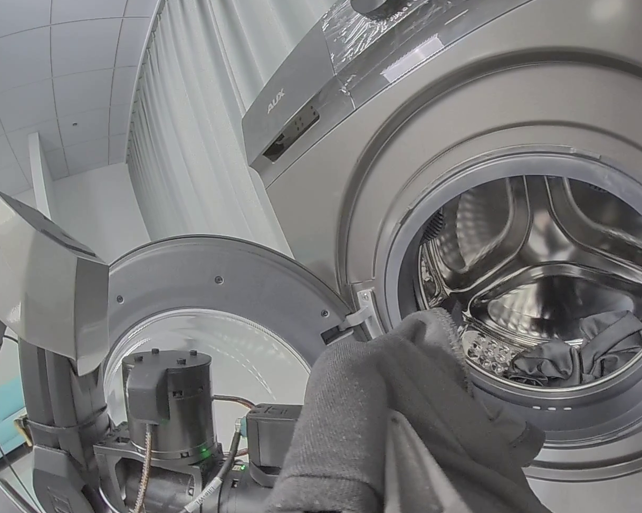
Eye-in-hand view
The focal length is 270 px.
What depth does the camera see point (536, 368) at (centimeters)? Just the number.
33
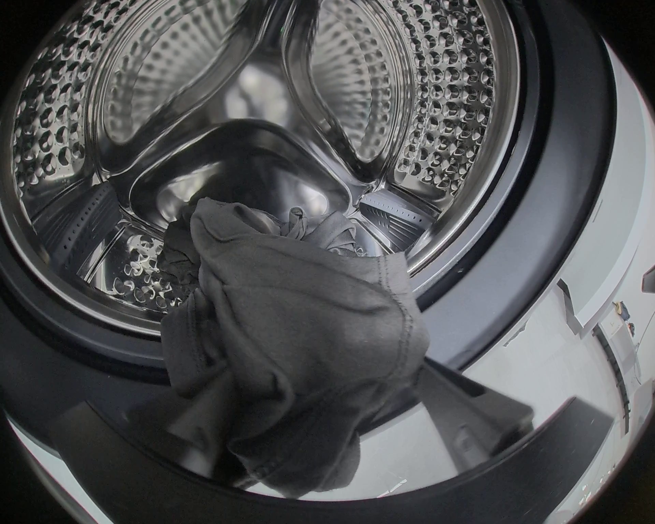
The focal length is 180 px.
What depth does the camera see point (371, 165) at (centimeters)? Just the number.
30
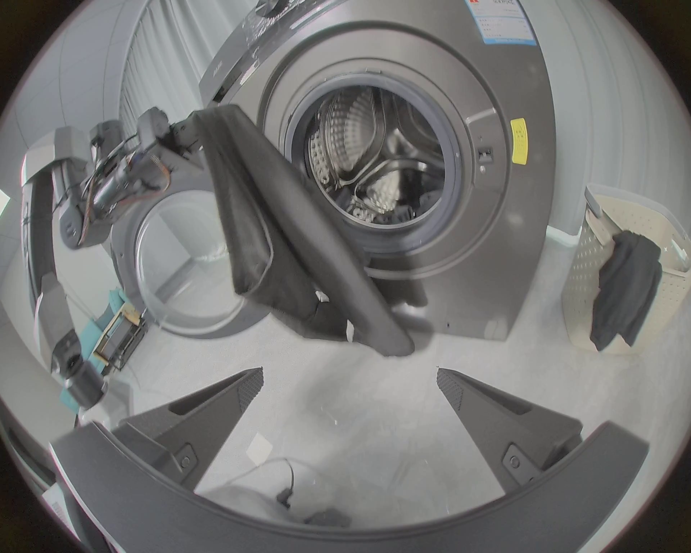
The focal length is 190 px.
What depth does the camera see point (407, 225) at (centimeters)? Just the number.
39
